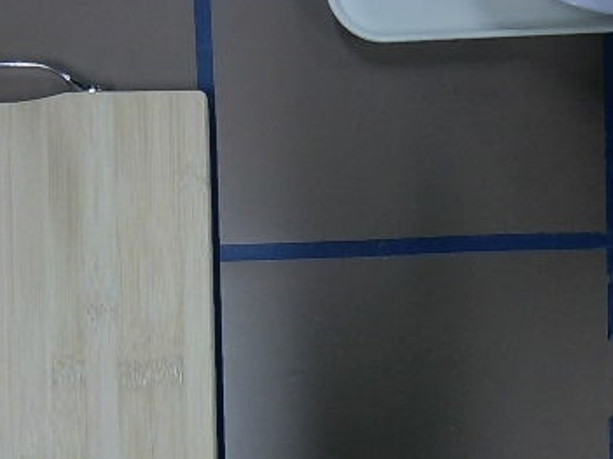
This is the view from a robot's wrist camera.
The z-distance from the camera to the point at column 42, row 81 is 48.1 cm.
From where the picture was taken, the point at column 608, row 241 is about 48.3 cm away.
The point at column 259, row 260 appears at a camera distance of 48.3 cm.
